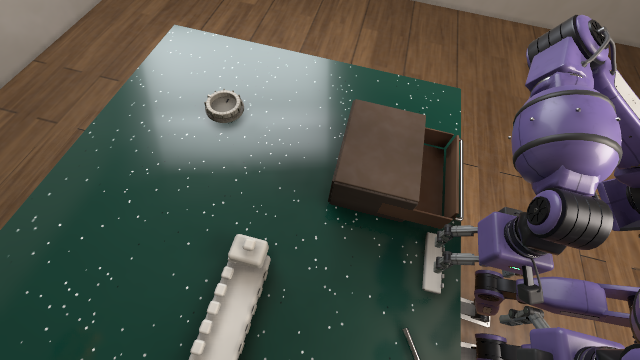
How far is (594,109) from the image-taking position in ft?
1.25

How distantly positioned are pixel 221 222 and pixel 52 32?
2497 millimetres

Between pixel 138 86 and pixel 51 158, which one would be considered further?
pixel 51 158

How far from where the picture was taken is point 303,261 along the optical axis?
0.77m

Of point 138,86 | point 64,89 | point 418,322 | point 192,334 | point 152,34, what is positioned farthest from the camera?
point 152,34

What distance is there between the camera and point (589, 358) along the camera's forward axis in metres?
0.31

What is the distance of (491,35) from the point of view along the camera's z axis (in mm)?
2611

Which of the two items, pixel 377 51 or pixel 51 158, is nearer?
pixel 51 158

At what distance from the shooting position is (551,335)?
349mm

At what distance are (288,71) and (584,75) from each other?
2.930 feet

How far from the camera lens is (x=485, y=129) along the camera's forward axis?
6.723 ft

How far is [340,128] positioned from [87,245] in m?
0.80

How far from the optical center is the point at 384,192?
737 mm

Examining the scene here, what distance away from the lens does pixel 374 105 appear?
2.895 ft

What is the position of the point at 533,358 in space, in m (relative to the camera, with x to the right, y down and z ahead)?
(0.251, 0.210, 0.341)

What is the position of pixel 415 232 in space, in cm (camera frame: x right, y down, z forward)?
(27.3, 15.0, 82.9)

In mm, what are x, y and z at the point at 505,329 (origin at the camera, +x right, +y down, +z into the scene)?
(905, 729, 1416)

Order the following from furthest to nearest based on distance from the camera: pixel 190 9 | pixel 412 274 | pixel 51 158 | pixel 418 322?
1. pixel 190 9
2. pixel 51 158
3. pixel 412 274
4. pixel 418 322

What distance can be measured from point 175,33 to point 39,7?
1.73 m

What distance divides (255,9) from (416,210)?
2531mm

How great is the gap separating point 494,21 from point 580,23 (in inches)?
111.57

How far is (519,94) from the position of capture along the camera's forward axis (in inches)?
88.67
